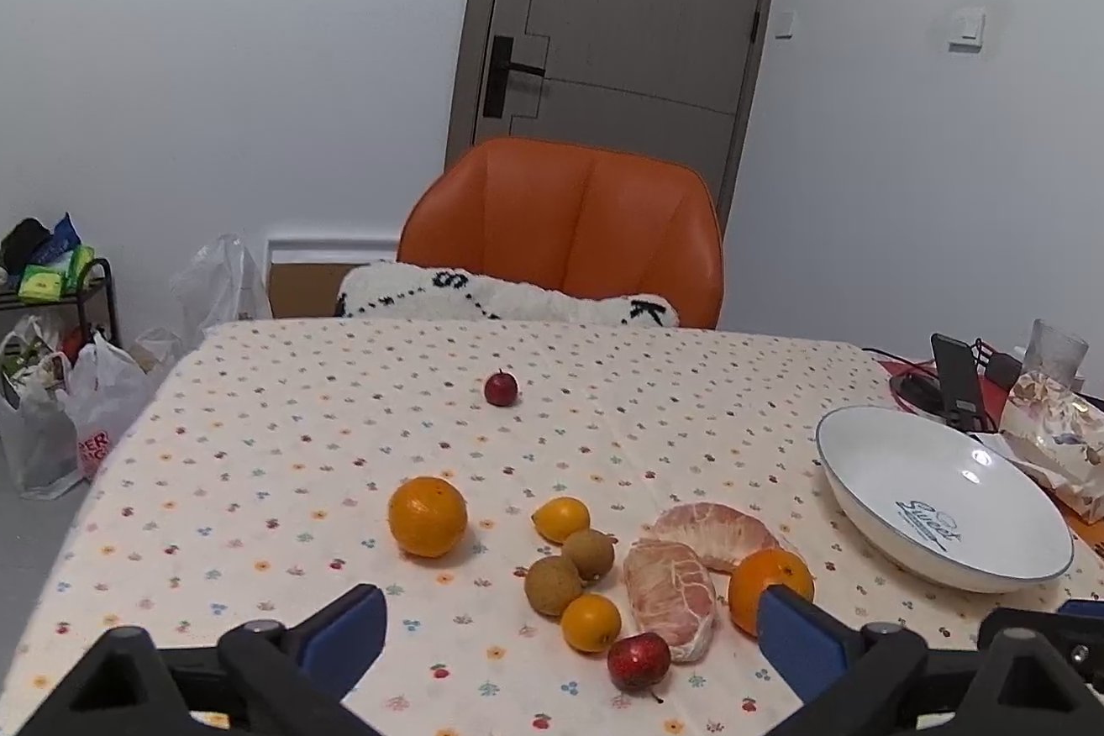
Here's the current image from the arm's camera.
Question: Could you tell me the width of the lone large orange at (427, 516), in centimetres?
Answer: 3.8 centimetres

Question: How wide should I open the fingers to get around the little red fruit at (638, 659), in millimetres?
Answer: 26 millimetres

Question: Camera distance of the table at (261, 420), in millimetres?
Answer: 373 millimetres

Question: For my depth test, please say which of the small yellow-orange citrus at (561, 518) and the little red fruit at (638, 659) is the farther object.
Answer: the small yellow-orange citrus

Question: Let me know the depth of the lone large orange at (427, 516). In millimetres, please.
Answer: 278 millimetres

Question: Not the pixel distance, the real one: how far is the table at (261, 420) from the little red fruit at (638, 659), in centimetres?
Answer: 28.7 centimetres

